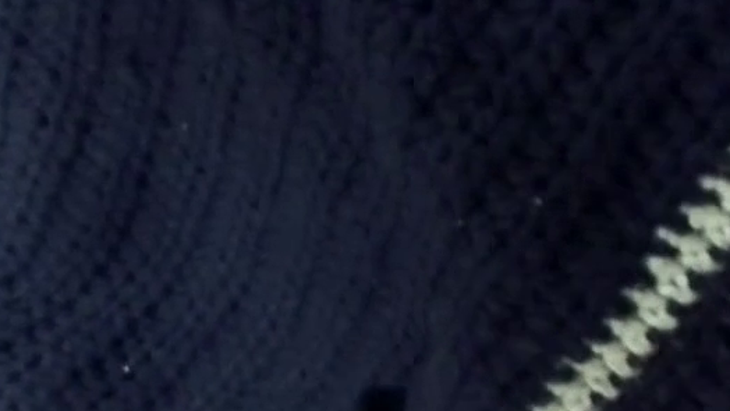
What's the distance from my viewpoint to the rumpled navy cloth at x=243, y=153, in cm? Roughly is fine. 28 centimeters
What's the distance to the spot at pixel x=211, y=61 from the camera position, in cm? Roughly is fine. 28 centimeters
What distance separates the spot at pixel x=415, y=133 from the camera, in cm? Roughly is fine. 22 centimeters
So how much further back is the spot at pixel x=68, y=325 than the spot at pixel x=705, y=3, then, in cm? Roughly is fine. 14 centimeters
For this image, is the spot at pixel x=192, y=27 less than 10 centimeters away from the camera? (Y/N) N
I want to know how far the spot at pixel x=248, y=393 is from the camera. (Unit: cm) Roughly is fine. 29 centimeters
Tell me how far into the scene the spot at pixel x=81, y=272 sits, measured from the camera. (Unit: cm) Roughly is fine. 32 centimeters
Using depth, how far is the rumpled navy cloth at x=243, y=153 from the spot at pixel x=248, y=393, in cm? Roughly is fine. 7 centimeters
